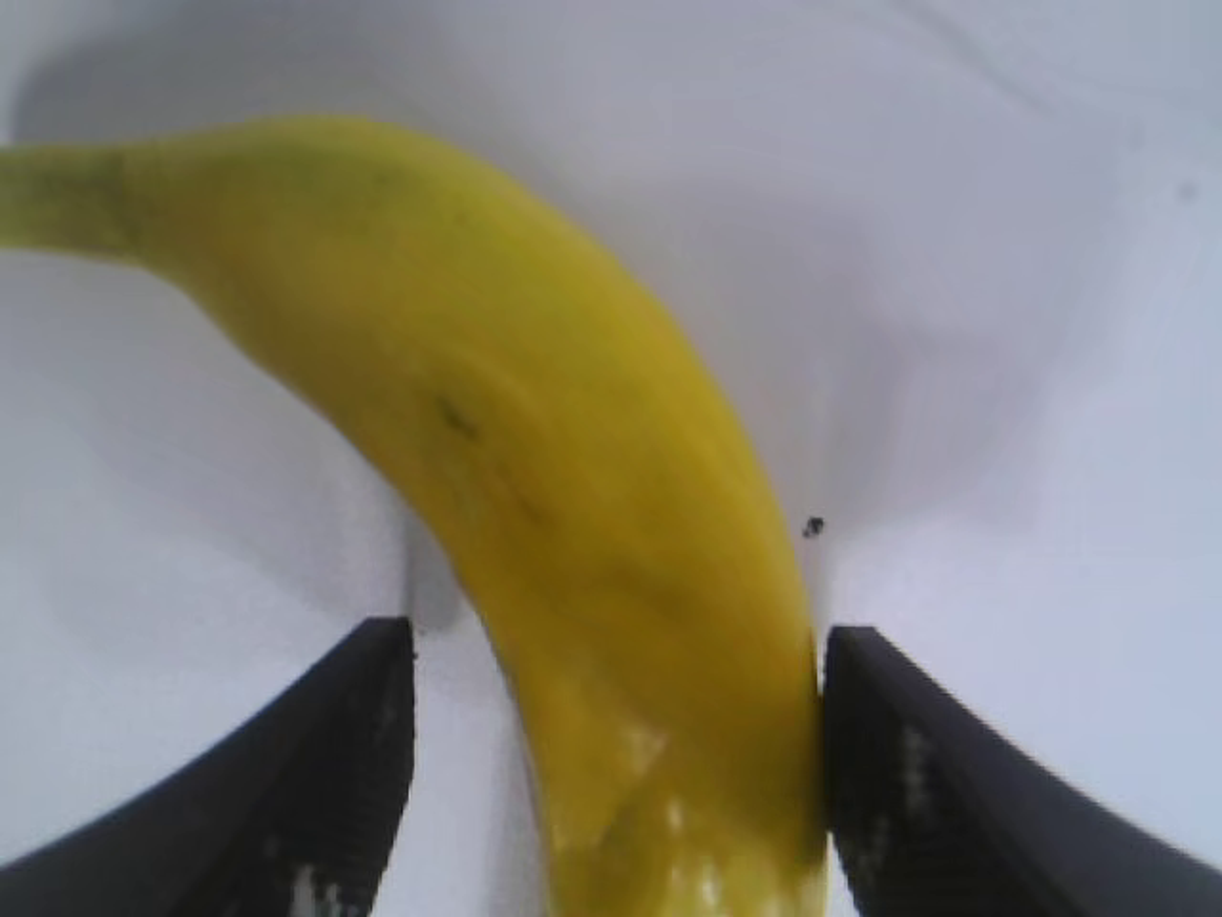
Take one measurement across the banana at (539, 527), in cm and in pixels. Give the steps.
True size ≈ 11.3 cm
Edge pixels: (213, 130), (822, 871)
Apparent size = √((822 - 213)² + (871 - 130)²) = 959 px
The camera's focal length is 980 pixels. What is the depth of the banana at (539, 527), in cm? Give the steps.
Depth = focal length · true size / apparent size = 980 · 11.3 / 959 = 11.5 cm
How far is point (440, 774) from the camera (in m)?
0.147
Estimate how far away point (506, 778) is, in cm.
14.7
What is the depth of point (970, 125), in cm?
13.7
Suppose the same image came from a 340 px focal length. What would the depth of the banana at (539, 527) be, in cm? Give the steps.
Depth = focal length · true size / apparent size = 340 · 11.3 / 959 = 4.0 cm
